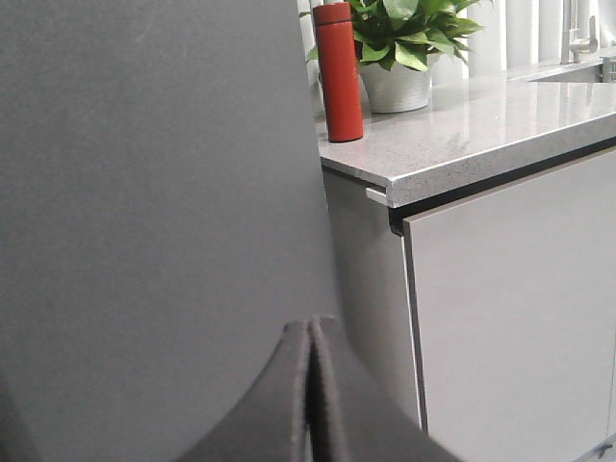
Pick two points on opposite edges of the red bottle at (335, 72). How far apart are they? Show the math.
Physical size ≈ 6.8 cm
Opposite edges: (321, 74), (356, 70)
Size in pixels = √((356 - 321)² + (74 - 70)²) = 35 px
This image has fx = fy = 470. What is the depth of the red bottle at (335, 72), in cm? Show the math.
Depth = focal length × physical size / size in pixels = 470 × 6.8 / 35 = 91.3 cm
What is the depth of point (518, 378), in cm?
90.8
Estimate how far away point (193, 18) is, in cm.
48.0
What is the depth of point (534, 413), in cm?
95.9
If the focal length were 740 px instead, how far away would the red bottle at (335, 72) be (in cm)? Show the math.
Depth = focal length × physical size / size in pixels = 740 × 6.8 / 35 = 143.8 cm
